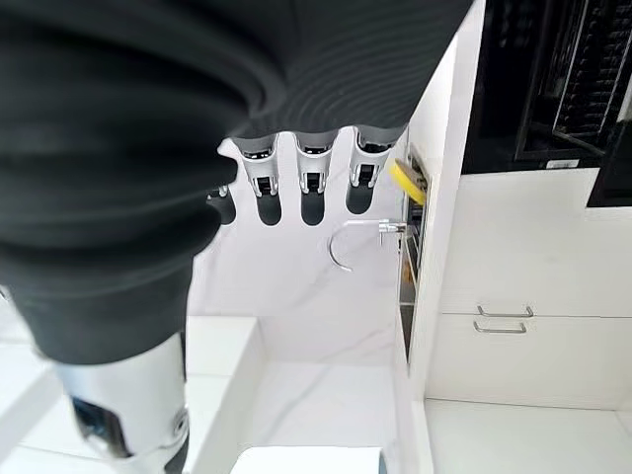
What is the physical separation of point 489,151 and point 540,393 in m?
0.862

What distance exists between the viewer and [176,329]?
70mm

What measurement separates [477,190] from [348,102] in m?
0.719

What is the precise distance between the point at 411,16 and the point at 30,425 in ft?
5.396

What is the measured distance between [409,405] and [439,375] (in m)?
0.155

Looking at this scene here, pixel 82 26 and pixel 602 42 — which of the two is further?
pixel 602 42

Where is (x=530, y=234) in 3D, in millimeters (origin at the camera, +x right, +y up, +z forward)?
(536, 44, 724)

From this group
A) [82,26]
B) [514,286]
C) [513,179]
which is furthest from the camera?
[514,286]

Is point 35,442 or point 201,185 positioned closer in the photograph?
point 201,185

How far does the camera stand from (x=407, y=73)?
80mm

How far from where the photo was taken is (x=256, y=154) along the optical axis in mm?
153

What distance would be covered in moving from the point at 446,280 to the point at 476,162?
32.7 cm

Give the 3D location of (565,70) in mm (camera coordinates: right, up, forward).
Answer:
(469, 323, 542)

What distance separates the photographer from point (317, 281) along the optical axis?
5.117 ft

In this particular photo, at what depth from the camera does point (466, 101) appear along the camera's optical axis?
573mm

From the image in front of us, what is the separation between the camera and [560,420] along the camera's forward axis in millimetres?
969

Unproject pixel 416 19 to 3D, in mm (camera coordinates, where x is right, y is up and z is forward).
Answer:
(25, 50, 67)

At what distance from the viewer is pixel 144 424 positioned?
0.068m

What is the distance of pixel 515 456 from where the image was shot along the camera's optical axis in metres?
0.908

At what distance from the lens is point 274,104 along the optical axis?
0.075m

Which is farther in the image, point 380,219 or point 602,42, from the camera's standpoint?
point 380,219

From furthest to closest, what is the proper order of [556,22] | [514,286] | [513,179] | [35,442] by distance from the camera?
1. [35,442]
2. [514,286]
3. [513,179]
4. [556,22]

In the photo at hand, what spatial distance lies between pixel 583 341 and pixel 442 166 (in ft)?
2.256
